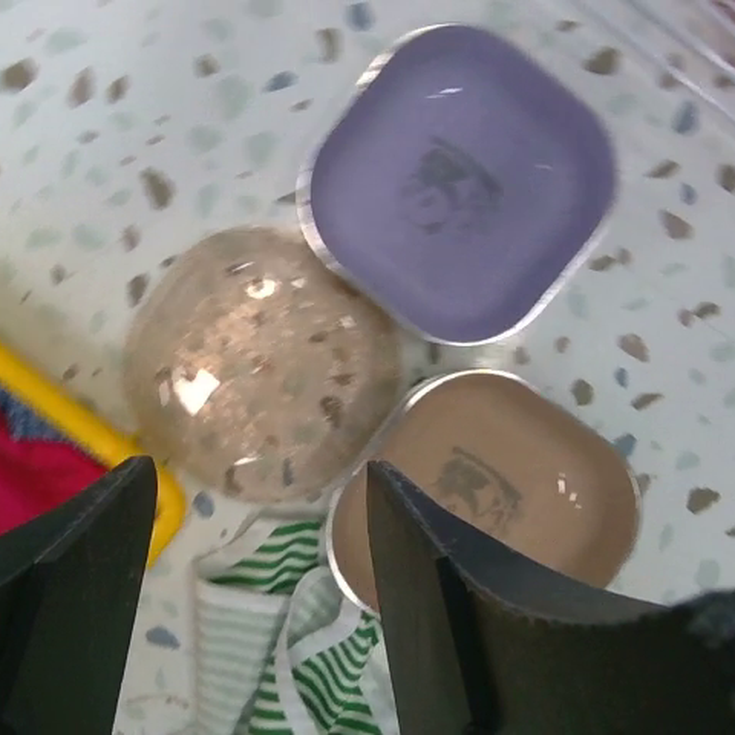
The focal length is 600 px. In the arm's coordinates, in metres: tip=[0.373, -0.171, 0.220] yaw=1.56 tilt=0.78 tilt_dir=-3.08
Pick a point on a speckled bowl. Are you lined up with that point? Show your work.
Speckled bowl: at (261, 374)
Where the gripper would land if lowered vertically: (297, 392)
Error right in the image ≈ -0.022 m
Error up in the image ≈ 0.011 m
Image right, in the arm's axes = (cos(yaw), sin(yaw)) = (cos(1.56), sin(1.56)) = (0.011, 1.000)
Image up, in the arm's axes = (-sin(yaw), cos(yaw)) = (-1.000, 0.011)
Move = error right × image right + error up × image up = -0.022 × (0.011, 1.000) + 0.011 × (-1.000, 0.011) = (-0.011, -0.022) m
New position = tip + move = (0.373, -0.171) + (-0.011, -0.022) = (0.362, -0.193) m
Distance to move = √((-0.011)² + (-0.022)²) = 0.025 m
Lined up (within 0.02 m)? 0.025 ≥ 0.02, so no
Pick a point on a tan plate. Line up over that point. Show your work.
Tan plate: at (495, 452)
Where the gripper would land if lowered vertically: (297, 392)
Error right in the image ≈ 0.112 m
Error up in the image ≈ -0.032 m
Image right, in the arm's axes = (cos(yaw), sin(yaw)) = (cos(1.56), sin(1.56)) = (0.011, 1.000)
Image up, in the arm's axes = (-sin(yaw), cos(yaw)) = (-1.000, 0.011)
Move = error right × image right + error up × image up = 0.112 × (0.011, 1.000) + (-0.032) × (-1.000, 0.011) = (0.033, 0.112) m
New position = tip + move = (0.373, -0.171) + (0.033, 0.112) = (0.406, -0.059) m
Distance to move = √(0.033² + 0.112²) = 0.117 m
Lined up before moving (within 0.02 m)? 0.117 ≥ 0.02, so no
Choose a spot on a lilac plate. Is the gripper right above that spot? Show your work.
Lilac plate: at (458, 190)
Where the gripper would land if lowered vertically: (297, 392)
Error right in the image ≈ 0.091 m
Error up in the image ≈ 0.117 m
Image right, in the arm's axes = (cos(yaw), sin(yaw)) = (cos(1.56), sin(1.56)) = (0.011, 1.000)
Image up, in the arm's axes = (-sin(yaw), cos(yaw)) = (-1.000, 0.011)
Move = error right × image right + error up × image up = 0.091 × (0.011, 1.000) + 0.117 × (-1.000, 0.011) = (-0.116, 0.092) m
New position = tip + move = (0.373, -0.171) + (-0.116, 0.092) = (0.257, -0.079) m
Distance to move = √((-0.116)² + 0.092²) = 0.148 m
Lined up (within 0.02 m)? 0.148 ≥ 0.02, so no
